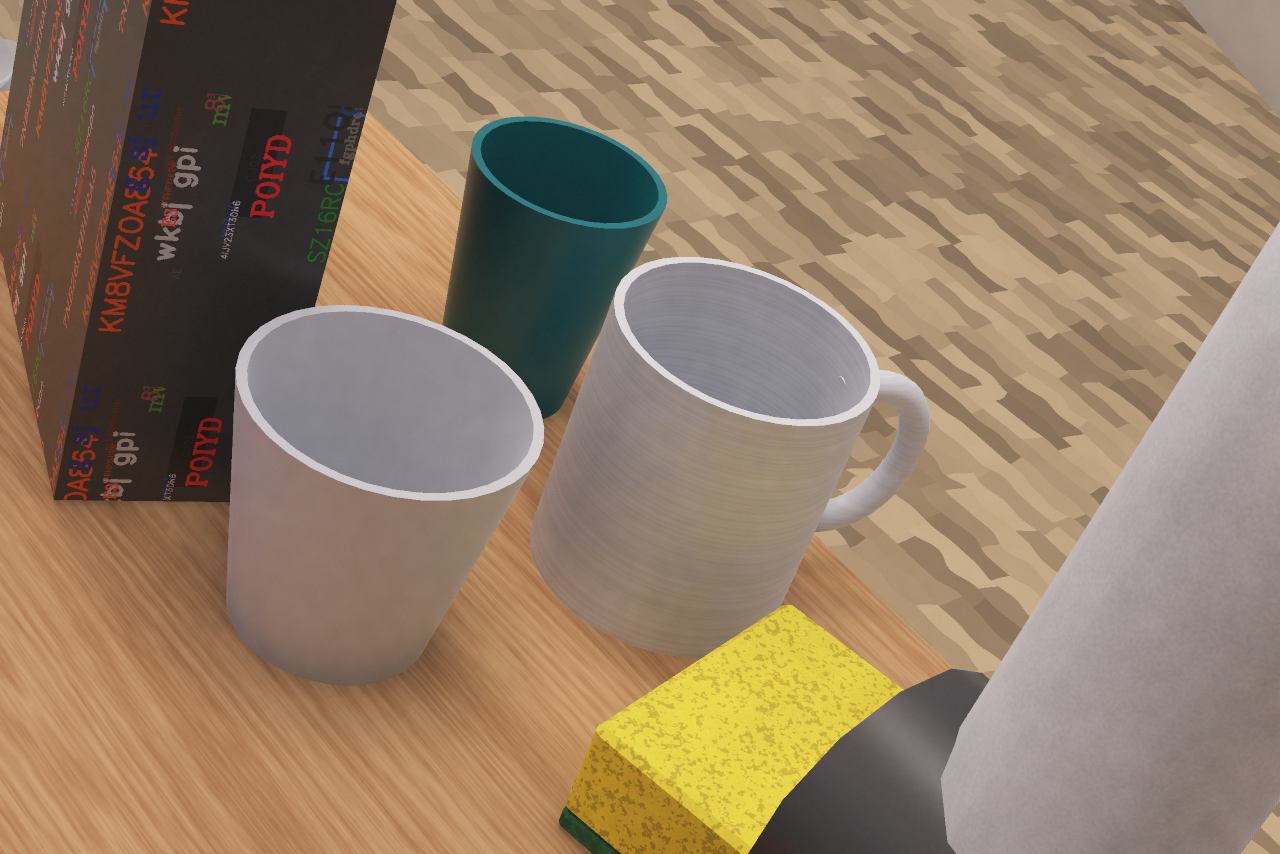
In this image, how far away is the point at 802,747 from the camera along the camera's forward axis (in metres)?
0.578

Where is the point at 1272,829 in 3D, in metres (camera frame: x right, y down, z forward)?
(0.651, 0.414, 2.222)

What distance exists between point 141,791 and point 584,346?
231 millimetres

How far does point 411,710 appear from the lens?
599mm

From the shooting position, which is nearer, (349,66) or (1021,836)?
(1021,836)

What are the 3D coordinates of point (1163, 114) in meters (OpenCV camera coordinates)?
(0.894, -0.534, 3.685)

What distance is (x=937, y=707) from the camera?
44.0 cm

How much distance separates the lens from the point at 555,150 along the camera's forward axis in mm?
721

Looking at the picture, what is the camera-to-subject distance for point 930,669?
2.249 feet

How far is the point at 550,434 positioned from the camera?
2.375 feet

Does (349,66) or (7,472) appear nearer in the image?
(349,66)

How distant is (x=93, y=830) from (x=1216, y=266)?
293.3 centimetres

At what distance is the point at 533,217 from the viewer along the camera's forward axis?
668 mm

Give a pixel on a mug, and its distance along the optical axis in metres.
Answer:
(700,476), 0.613 metres

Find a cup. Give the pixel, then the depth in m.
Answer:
[541,257], 0.677 m

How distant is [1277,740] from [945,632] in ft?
6.396

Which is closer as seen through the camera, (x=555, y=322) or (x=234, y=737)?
(x=234, y=737)

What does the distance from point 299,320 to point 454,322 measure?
0.122 metres

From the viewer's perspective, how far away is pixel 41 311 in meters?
0.645
